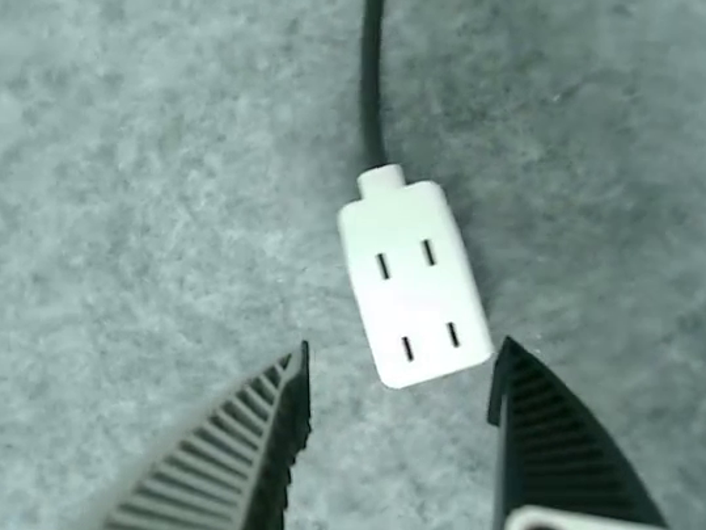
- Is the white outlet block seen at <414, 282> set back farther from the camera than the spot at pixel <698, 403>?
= No
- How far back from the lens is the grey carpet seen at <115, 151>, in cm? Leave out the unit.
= 17.8
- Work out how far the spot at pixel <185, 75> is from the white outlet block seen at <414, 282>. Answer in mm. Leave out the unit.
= 91
